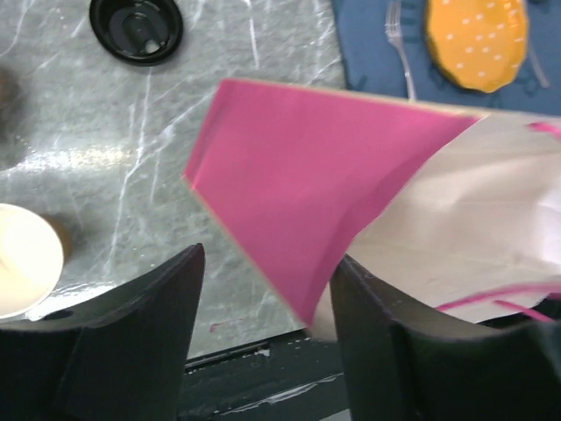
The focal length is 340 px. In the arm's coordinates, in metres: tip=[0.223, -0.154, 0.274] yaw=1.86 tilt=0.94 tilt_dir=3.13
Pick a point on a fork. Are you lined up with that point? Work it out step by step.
Fork: pixel (394, 34)
Spot straight below the gripper: (189, 227)
Offset right in the image ~ 0.270 m
Offset up in the image ~ 0.266 m
Image right, in the arm's axes = (cos(yaw), sin(yaw)) = (cos(1.86), sin(1.86)) = (-0.285, 0.958)
Image up, in the arm's axes = (-sin(yaw), cos(yaw)) = (-0.958, -0.285)
Move = offset right * image right + offset up * image up = 0.270 * (-0.285, 0.958) + 0.266 * (-0.958, -0.285) = (-0.332, 0.183) m
New position = tip + move = (0.223, -0.154) + (-0.332, 0.183) = (-0.109, 0.029) m
Distance to move = sqrt((-0.332)**2 + 0.183**2) = 0.379 m
Lined up (within 0.02 m)? 0.379 >= 0.02, so no
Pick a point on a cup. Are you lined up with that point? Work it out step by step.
Cup: pixel (31, 250)
Spot straight below the gripper: (189, 227)
Offset right in the image ~ -0.134 m
Offset up in the image ~ -0.015 m
Image right, in the arm's axes = (cos(yaw), sin(yaw)) = (cos(1.86), sin(1.86)) = (-0.285, 0.958)
Image up, in the arm's axes = (-sin(yaw), cos(yaw)) = (-0.958, -0.285)
Move = offset right * image right + offset up * image up = -0.134 * (-0.285, 0.958) + (-0.015) * (-0.958, -0.285) = (0.053, -0.124) m
New position = tip + move = (0.223, -0.154) + (0.053, -0.124) = (0.276, -0.278) m
Distance to move = sqrt(0.053**2 + (-0.124)**2) = 0.135 m
Lined up (within 0.02 m)? 0.135 >= 0.02, so no
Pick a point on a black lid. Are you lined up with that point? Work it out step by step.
Black lid: pixel (141, 31)
Spot straight below the gripper: (189, 227)
Offset right in the image ~ -0.054 m
Offset up in the image ~ 0.210 m
Image right, in the arm's axes = (cos(yaw), sin(yaw)) = (cos(1.86), sin(1.86)) = (-0.285, 0.958)
Image up, in the arm's axes = (-sin(yaw), cos(yaw)) = (-0.958, -0.285)
Move = offset right * image right + offset up * image up = -0.054 * (-0.285, 0.958) + 0.210 * (-0.958, -0.285) = (-0.186, -0.112) m
New position = tip + move = (0.223, -0.154) + (-0.186, -0.112) = (0.037, -0.266) m
Distance to move = sqrt((-0.186)**2 + (-0.112)**2) = 0.217 m
Lined up (within 0.02 m)? 0.217 >= 0.02, so no
